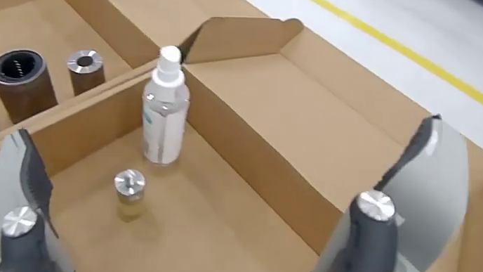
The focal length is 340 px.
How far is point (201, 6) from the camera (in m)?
0.587
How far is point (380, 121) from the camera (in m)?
0.446
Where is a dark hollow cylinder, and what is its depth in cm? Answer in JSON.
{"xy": [18, 81], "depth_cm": 30.5}
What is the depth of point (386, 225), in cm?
7.9
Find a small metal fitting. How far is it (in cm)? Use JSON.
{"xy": [131, 192], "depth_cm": 28.9}
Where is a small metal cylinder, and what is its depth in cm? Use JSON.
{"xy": [88, 70], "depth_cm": 36.3}
